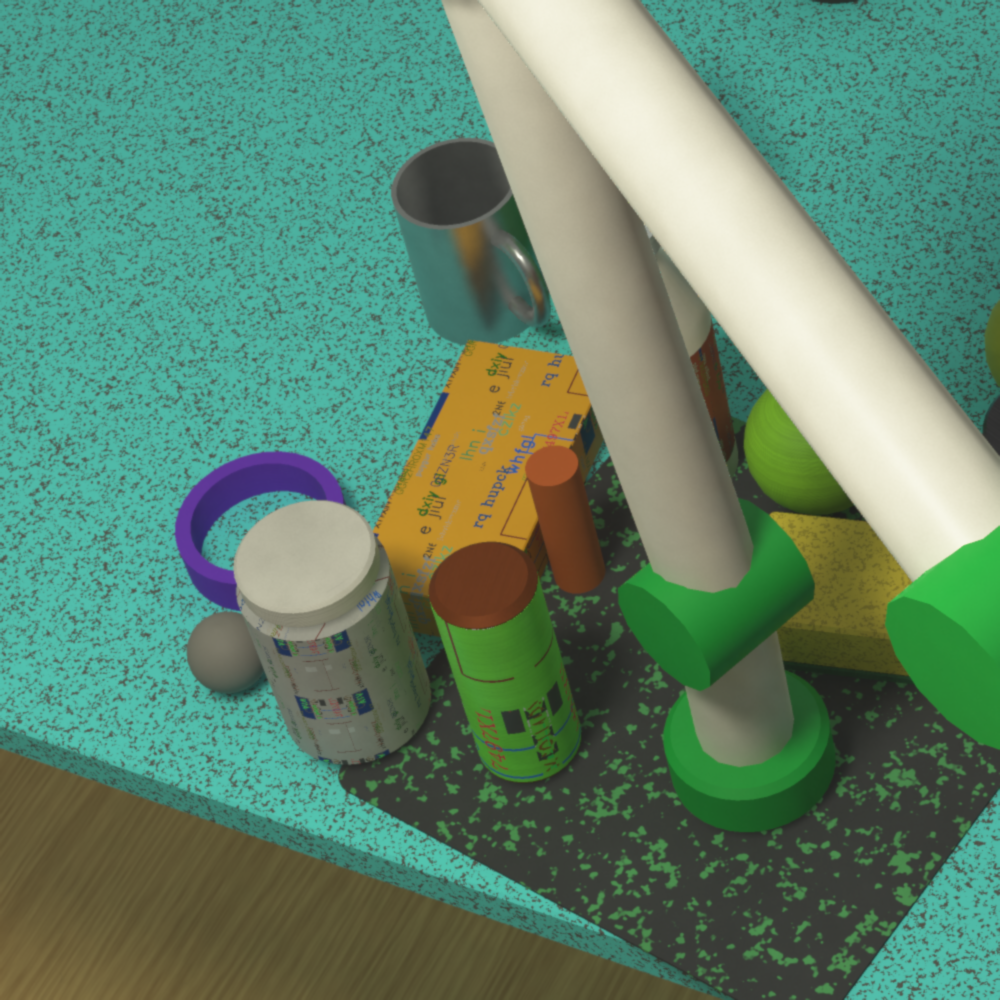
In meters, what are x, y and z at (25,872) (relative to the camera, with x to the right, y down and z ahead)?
(-0.389, 0.306, 2.658)

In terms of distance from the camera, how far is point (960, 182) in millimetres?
1845

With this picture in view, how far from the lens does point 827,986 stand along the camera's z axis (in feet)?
4.974

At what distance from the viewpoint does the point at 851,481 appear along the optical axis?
1.077m

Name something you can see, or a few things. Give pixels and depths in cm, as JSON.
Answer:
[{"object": "can", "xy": [506, 661], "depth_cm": 154.6}, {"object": "cylinder", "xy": [565, 518], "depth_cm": 165.3}]

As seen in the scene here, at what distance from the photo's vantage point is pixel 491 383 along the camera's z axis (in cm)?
176.0

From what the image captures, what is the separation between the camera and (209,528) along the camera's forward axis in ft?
5.834

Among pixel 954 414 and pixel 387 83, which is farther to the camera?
pixel 387 83

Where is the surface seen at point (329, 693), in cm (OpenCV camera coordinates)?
(-8.4, 9.6, 160.0)

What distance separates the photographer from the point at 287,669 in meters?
1.592

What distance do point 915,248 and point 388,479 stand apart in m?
0.324

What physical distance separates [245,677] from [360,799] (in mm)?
93

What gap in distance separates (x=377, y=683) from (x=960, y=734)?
0.947 feet

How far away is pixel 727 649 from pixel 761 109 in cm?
53.5

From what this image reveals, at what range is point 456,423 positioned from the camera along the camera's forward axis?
1.745 metres

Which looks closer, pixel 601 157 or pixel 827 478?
pixel 601 157

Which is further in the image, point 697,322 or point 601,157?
point 697,322

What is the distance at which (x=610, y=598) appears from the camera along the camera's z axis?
1.692 metres
